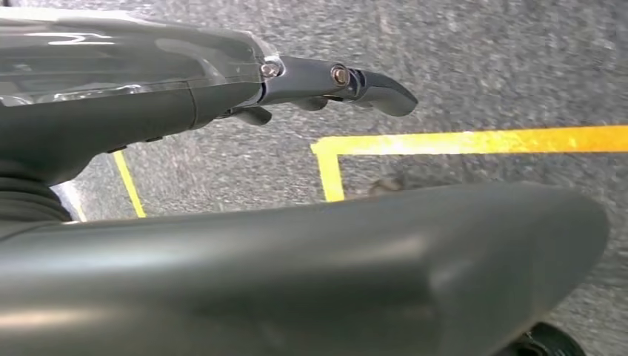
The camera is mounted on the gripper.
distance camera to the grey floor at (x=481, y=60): 284 mm.
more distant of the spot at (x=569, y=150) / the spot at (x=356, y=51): The spot at (x=356, y=51).
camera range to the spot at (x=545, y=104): 273 mm.
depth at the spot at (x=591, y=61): 250 mm.
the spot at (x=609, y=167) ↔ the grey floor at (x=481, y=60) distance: 141 mm.
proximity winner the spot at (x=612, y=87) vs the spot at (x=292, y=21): The spot at (x=612, y=87).
